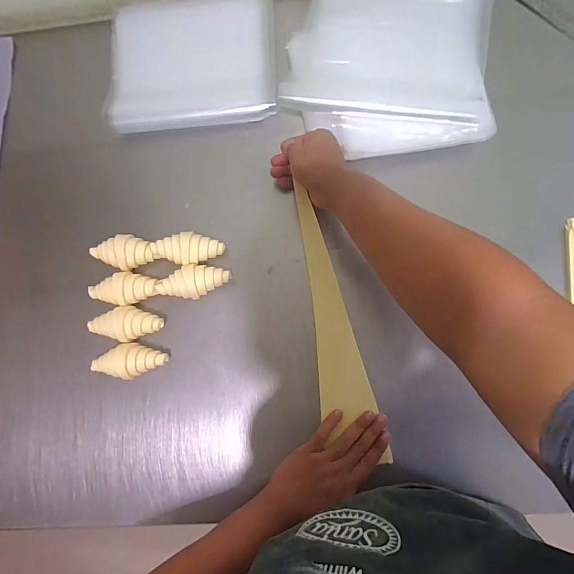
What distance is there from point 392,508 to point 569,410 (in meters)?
0.174

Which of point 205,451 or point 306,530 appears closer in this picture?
point 306,530

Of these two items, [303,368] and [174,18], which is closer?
[303,368]

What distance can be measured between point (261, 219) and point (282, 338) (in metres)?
0.183

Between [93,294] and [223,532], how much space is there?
35.0 centimetres

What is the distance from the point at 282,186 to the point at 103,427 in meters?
0.431

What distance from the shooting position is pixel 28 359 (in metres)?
0.504

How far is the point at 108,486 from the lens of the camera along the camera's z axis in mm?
460

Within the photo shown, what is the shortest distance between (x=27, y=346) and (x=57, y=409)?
106 mm

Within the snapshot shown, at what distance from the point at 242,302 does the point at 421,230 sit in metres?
0.265

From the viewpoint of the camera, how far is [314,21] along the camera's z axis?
1.725 feet

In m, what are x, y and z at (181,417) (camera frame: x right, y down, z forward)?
(-0.148, 0.184, 0.468)

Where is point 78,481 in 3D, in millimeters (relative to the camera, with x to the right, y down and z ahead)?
(-295, 276, 464)

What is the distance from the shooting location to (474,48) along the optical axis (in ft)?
1.594

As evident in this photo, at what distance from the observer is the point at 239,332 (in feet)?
1.597

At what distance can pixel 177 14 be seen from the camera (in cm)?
57.4

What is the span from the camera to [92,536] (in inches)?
67.96

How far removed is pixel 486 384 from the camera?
11.09 inches

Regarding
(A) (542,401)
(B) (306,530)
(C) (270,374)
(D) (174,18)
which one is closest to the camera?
(A) (542,401)

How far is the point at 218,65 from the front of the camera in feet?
1.847

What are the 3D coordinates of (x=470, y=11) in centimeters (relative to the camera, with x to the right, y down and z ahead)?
(25.1, -37.5, 49.4)

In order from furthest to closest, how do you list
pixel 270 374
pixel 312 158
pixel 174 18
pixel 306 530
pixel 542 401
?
pixel 174 18, pixel 270 374, pixel 312 158, pixel 306 530, pixel 542 401

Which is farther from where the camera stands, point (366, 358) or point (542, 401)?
point (366, 358)
